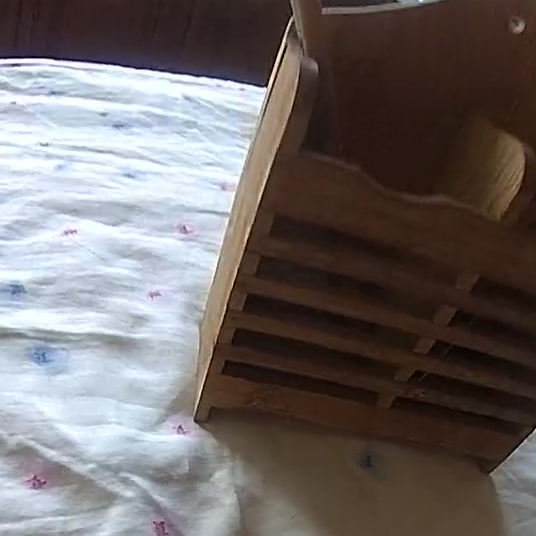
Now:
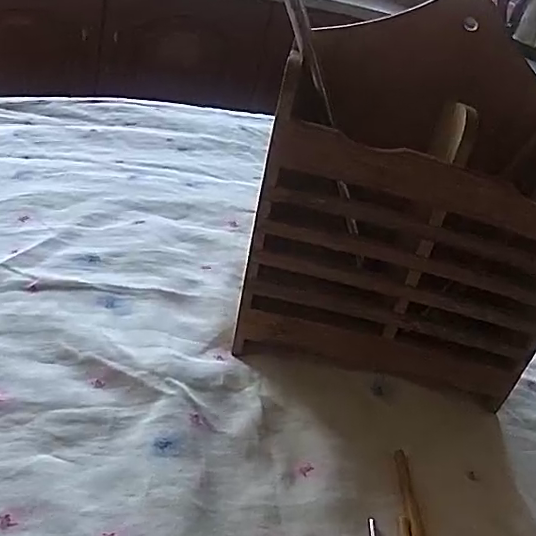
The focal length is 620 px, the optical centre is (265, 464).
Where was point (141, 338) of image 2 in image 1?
[84, 410]
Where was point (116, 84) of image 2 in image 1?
[38, 31]
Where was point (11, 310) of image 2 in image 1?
out of view
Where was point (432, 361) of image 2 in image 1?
[430, 428]
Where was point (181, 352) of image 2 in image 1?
[135, 428]
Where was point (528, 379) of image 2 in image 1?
hidden
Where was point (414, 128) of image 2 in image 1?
[432, 147]
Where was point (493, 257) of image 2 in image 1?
[523, 327]
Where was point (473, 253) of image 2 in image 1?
[501, 322]
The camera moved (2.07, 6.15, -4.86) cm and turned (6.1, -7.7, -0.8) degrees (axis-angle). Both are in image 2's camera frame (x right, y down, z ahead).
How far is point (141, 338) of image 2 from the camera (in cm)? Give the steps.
Match in image 1: (84, 410)
Lens distortion: too large to triangulate
Depth by eye ≈ 27.9 cm
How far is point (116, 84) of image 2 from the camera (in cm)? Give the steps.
Match in image 1: (38, 31)
Lens distortion: too large to triangulate
Depth by eye ≈ 115.0 cm
